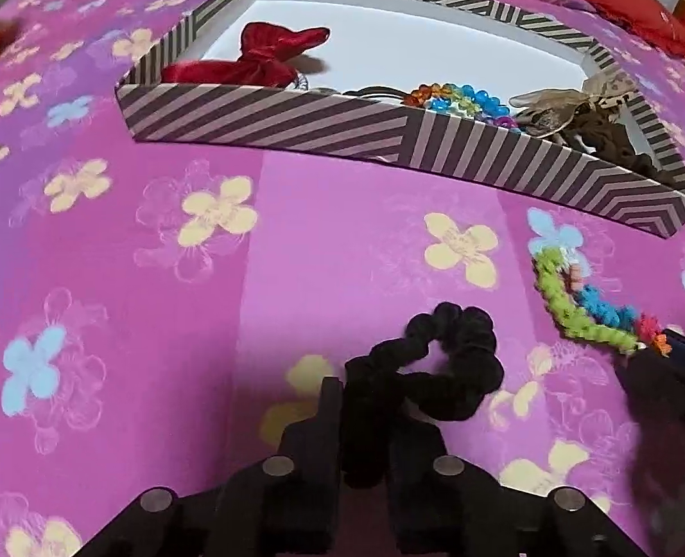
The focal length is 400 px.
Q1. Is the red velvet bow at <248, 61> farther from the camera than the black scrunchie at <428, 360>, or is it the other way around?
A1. the red velvet bow

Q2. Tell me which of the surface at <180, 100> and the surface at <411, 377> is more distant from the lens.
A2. the surface at <180, 100>

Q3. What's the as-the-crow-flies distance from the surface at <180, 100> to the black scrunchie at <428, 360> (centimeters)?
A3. roughly 15.9 centimetres

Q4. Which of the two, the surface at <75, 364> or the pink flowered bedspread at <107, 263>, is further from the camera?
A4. the pink flowered bedspread at <107, 263>

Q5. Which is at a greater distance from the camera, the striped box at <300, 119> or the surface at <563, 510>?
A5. the striped box at <300, 119>

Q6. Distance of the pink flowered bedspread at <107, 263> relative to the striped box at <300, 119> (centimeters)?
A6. roughly 10.6 centimetres

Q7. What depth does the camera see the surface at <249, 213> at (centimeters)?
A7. roughly 16.7 centimetres

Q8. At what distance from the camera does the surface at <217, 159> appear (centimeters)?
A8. roughly 18.4 centimetres

